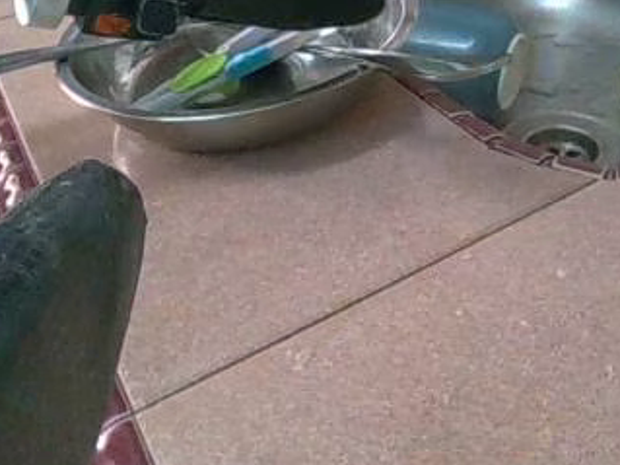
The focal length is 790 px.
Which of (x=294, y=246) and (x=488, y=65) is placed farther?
(x=488, y=65)

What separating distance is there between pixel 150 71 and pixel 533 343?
0.656ft

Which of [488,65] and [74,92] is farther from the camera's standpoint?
[488,65]

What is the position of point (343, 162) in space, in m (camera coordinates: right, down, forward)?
(0.012, -0.026, 0.281)

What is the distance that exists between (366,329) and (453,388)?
3.1 cm

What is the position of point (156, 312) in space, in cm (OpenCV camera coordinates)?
(-4.6, 2.3, 24.0)

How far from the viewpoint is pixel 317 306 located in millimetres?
231

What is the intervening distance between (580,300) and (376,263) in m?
0.061

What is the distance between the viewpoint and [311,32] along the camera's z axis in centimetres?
30.2

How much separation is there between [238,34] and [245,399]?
168mm

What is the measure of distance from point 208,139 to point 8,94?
13.0cm

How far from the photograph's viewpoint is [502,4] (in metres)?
0.647

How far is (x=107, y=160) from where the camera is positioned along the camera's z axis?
0.306 metres

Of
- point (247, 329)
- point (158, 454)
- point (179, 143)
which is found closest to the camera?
point (158, 454)

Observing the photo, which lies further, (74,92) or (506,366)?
(74,92)

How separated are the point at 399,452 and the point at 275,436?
1.24 inches

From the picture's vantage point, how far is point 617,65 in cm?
58.5

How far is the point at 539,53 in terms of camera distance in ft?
2.023

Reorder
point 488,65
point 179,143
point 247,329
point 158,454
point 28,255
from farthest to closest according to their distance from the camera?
point 488,65, point 179,143, point 247,329, point 158,454, point 28,255

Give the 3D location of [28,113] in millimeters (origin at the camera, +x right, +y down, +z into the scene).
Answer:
(-123, -52, 344)

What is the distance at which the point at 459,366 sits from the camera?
0.206 m

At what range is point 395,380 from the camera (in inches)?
8.12

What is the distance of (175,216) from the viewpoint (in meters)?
0.272
